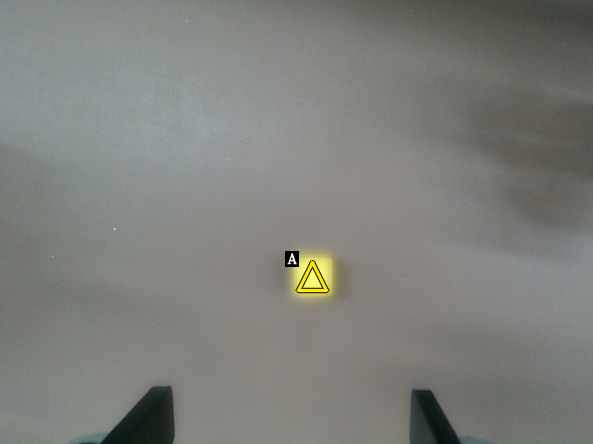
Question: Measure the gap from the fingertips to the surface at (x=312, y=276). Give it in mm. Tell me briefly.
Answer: approx 352 mm

